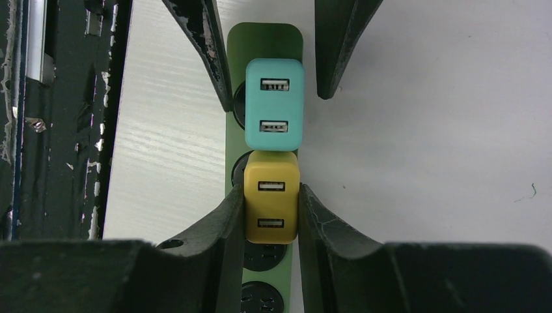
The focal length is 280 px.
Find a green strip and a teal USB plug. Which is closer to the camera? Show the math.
Green strip: at (258, 39), depth ≈ 16.2 cm
Teal USB plug: at (275, 75), depth ≈ 12.0 cm
Compare the depths: 12.0 < 16.2
Closer to the camera: teal USB plug
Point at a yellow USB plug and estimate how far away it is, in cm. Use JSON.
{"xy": [271, 175], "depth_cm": 12.8}
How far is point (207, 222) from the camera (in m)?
0.093
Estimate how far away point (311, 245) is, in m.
0.075
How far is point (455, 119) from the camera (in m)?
0.196
